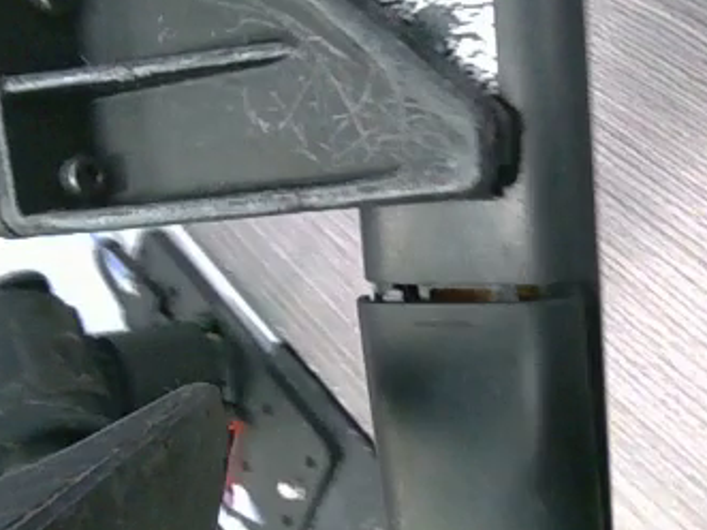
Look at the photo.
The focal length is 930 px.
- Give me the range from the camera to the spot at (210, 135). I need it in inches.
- It's 5.9 in away.
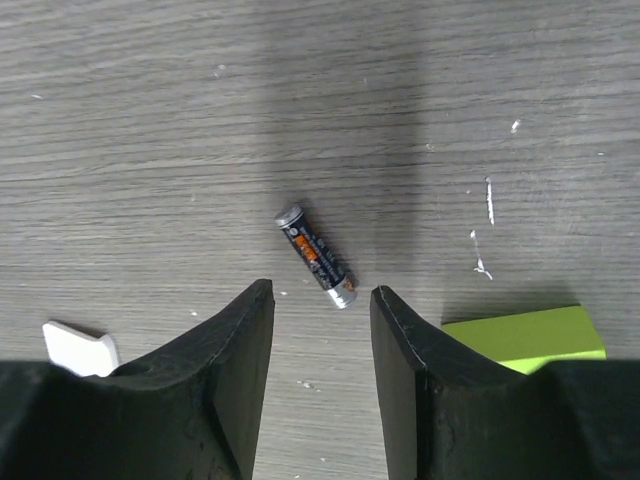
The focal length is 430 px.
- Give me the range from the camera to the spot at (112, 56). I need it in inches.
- It's 5.7 in away.
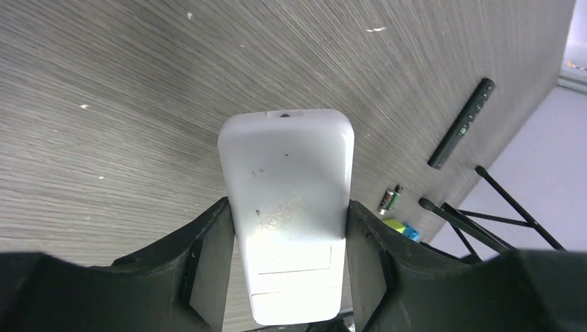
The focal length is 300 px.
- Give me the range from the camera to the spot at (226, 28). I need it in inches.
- It's 7.0 in away.
